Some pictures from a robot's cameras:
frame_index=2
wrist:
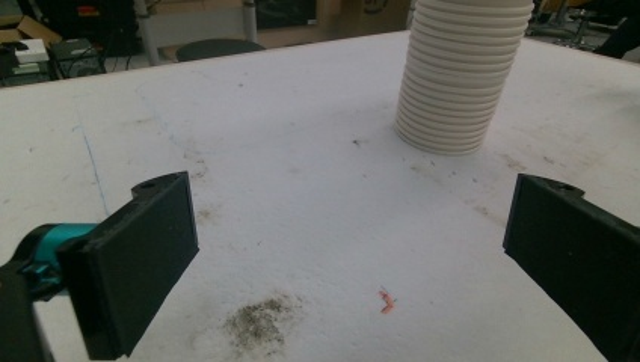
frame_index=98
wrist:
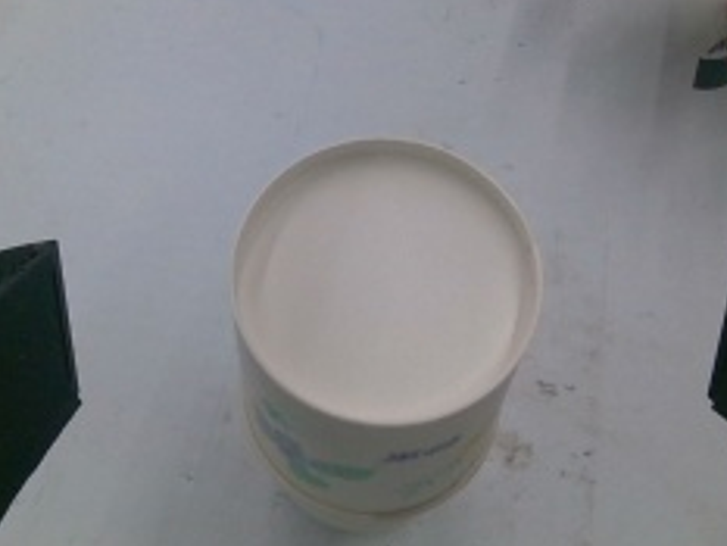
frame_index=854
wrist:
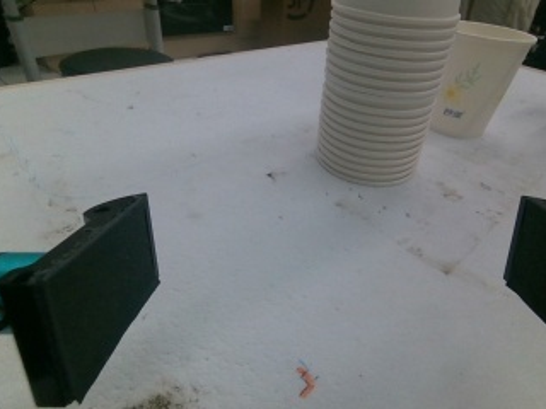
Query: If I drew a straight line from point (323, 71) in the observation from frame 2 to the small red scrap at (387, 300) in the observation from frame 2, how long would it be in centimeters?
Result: 30.4 cm
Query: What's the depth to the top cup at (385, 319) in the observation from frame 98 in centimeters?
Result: 11.5 cm
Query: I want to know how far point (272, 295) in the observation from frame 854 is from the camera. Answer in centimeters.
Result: 16.2 cm
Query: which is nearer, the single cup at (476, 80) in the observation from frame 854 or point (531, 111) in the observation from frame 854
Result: The single cup at (476, 80) in the observation from frame 854
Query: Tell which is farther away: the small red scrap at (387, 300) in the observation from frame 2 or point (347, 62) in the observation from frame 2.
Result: Point (347, 62) in the observation from frame 2
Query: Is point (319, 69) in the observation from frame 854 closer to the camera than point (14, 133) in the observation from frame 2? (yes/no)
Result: No
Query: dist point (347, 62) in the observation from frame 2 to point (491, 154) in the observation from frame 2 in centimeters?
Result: 23.4 cm
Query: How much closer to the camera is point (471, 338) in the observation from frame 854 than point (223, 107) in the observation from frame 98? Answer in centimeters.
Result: 20.4 cm
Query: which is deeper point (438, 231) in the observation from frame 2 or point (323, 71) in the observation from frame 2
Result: Point (323, 71) in the observation from frame 2
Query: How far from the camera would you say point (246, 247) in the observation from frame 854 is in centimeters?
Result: 18.7 cm
